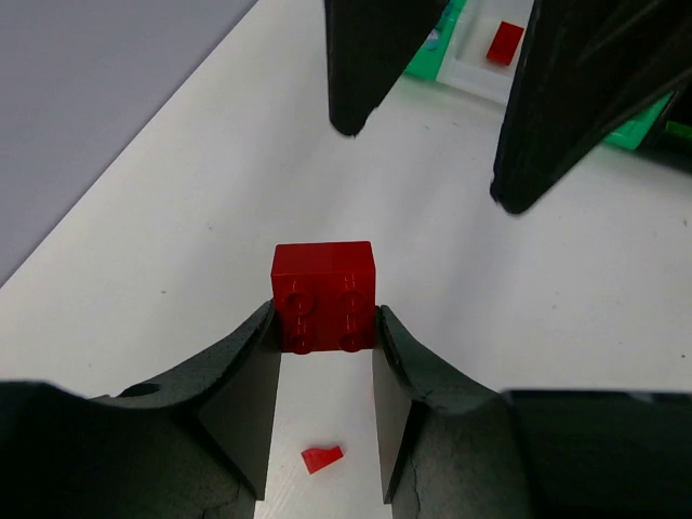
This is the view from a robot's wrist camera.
Give me the range from the camera to the red two-by-two brick seen at (324, 294). Reply in plain English.
Somewhere near 13 centimeters.
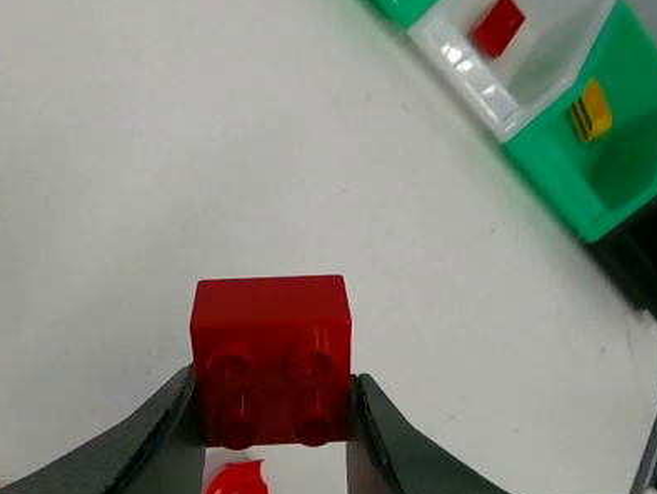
Give me the range from the camera to the point at (474, 424). Reply in plain English.
Somewhere near 48 centimeters.
